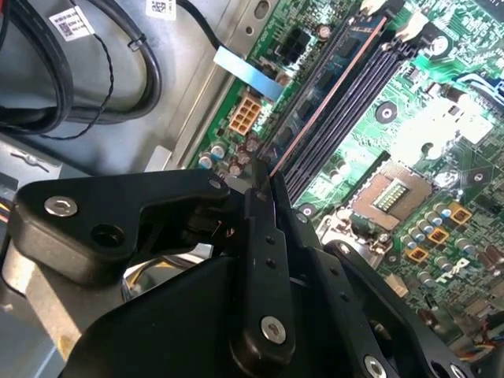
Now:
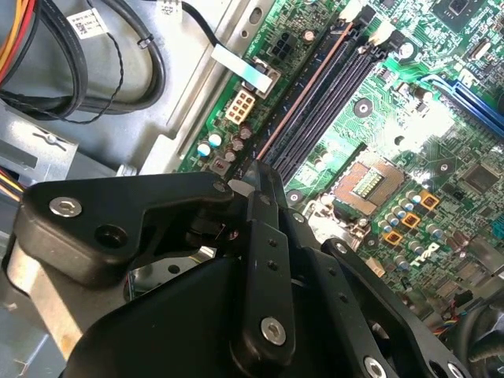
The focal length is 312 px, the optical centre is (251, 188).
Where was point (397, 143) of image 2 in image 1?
[425, 151]
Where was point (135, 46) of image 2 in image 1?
[125, 48]
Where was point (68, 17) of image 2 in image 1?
[51, 17]
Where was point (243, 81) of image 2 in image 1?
[248, 86]
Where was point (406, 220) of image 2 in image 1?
[433, 236]
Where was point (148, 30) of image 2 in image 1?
[139, 29]
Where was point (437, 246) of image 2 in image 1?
[467, 262]
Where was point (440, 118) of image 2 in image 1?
[476, 122]
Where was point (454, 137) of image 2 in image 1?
[492, 143]
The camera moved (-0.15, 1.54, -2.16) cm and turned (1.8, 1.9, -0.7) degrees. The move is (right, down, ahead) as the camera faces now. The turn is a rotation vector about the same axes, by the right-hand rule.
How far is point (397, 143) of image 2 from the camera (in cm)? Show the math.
In image 1: (425, 151)
Lens distortion: small
Without the rotation = (425, 151) rotated by (-1.8, -1.9, 0.7) degrees = (412, 163)
Disparity in y = 163 - 143 = 20 px
Pixels from centre = 163 - 188 = -25 px
Depth = (focal length * move down - pixels from centre * move ahead) / disparity = (312 * 1.54 - (-25) * (-2.16)) / 20 = (480.48 - 54) / 20 = 426.48 / 20 = 21.3 cm
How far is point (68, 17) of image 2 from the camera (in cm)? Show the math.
In image 1: (51, 17)
Lens distortion: small
Without the rotation = (51, 17) rotated by (-1.8, -1.9, 0.7) degrees = (42, 23)
Disparity in x = 42 - 68 = -26 px
Pixels from centre = 42 - 251 = -209 px
Depth = (focal length * move right - pixels from centre * move ahead) / disparity = (312 * (-0.15) - (-209) * (-2.16)) / (-26) = (-46.8 - 451.44) / (-26) = -498.24 / (-26) = 19.2 cm
